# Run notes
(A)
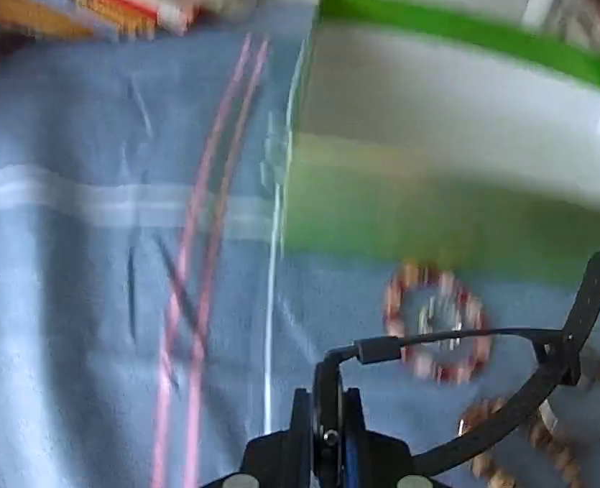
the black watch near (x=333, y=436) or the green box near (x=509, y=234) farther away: green box
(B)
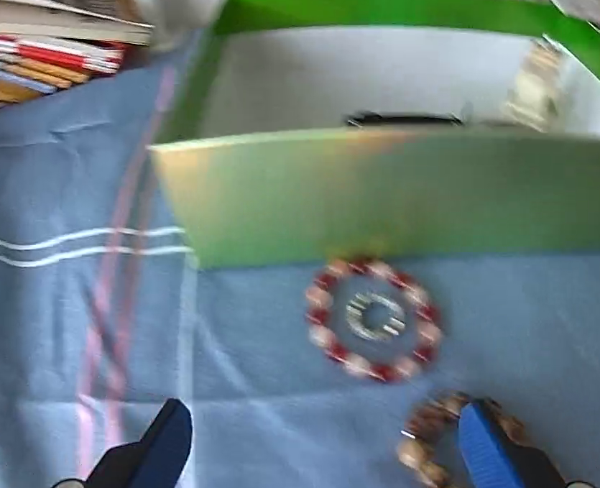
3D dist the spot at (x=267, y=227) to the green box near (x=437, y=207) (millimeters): 72
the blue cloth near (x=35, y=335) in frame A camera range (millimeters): 183
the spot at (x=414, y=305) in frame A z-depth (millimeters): 211
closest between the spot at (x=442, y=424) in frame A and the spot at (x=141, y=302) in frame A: spot at (x=442, y=424) in frame A
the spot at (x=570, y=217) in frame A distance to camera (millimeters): 175
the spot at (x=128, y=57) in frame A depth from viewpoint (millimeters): 335
